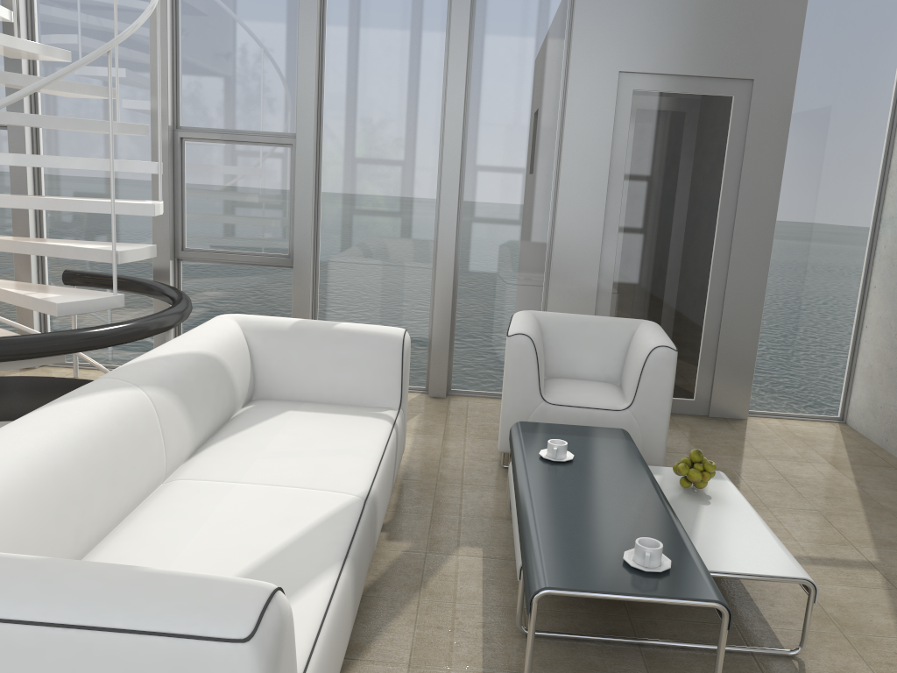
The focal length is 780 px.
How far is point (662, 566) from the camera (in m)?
2.175
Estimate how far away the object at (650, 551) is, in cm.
217.2
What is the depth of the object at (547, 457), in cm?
298.3
